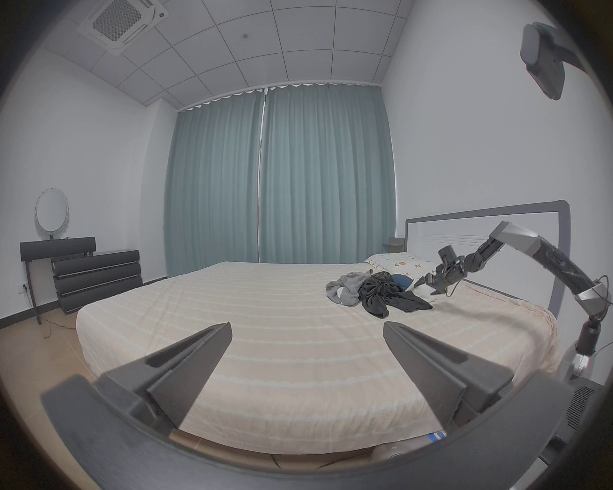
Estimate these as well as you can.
[INFO] nearer the camera, the spot at [195, 126] or the spot at [335, 319]: the spot at [335, 319]
[INFO] measured distance the spot at [195, 126] to the spot at [335, 319]: 3.11 m
[INFO] the spot at [300, 306]-the spot at [306, 253] closer to camera: the spot at [300, 306]
[INFO] the spot at [177, 312] z distance from camera: 0.53 m
[INFO] sensor-to-spot at [238, 236] distance: 2.00 m
[INFO] the spot at [399, 202] z distance from camera: 1.75 m
[INFO] distance from the spot at [399, 202] to the spot at [238, 236]: 2.00 m
